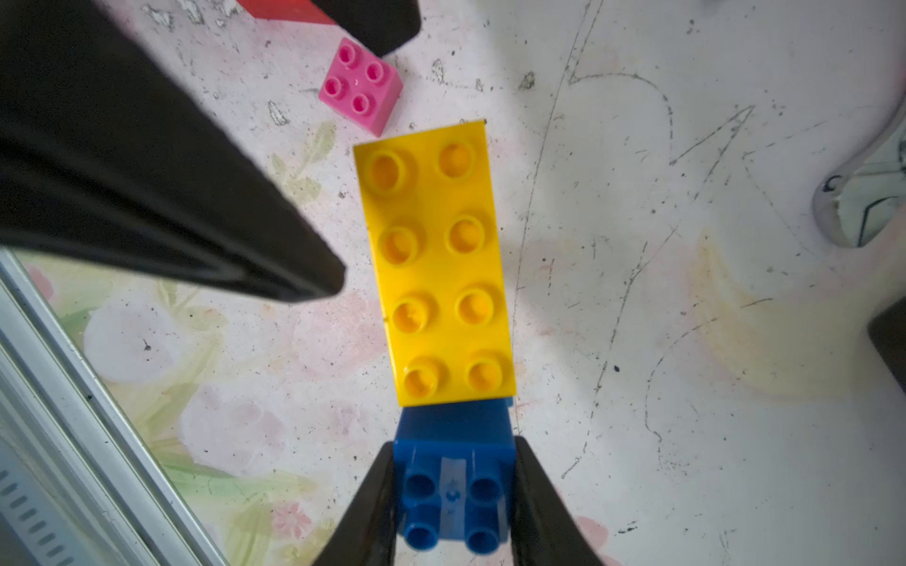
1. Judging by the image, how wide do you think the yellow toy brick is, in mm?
Approximately 30 millimetres
